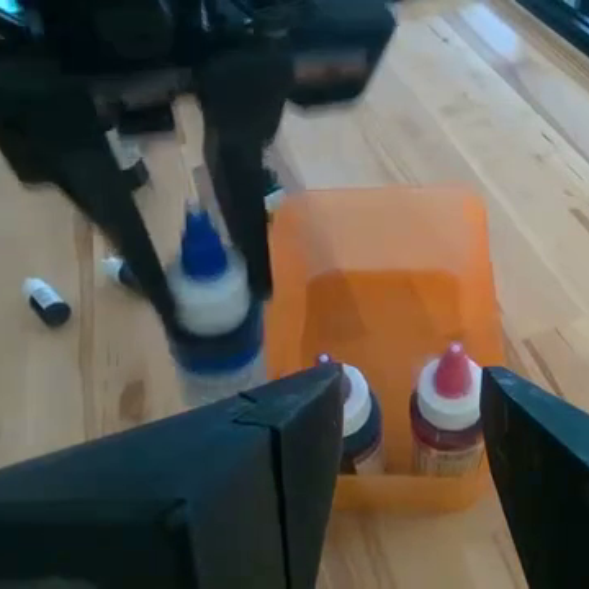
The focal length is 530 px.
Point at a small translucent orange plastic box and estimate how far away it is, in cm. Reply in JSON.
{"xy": [385, 293], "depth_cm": 35.4}
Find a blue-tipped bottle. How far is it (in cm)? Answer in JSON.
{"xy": [218, 349], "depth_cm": 18.0}
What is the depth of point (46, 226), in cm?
42.9
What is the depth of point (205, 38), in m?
0.158
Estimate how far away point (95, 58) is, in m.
0.151
